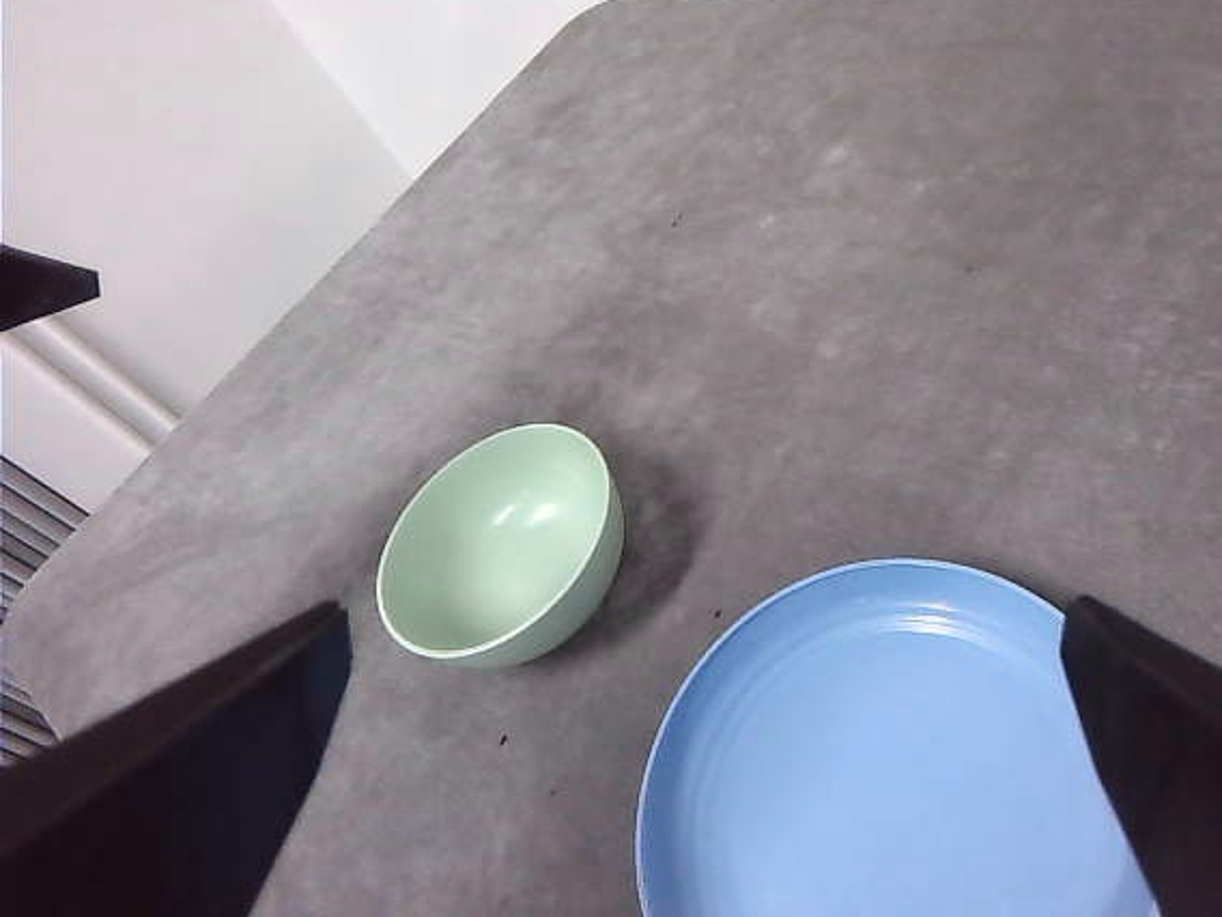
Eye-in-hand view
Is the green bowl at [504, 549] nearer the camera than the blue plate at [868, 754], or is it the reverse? blue plate
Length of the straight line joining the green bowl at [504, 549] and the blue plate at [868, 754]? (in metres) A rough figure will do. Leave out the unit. 0.25
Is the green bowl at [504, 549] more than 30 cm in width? no
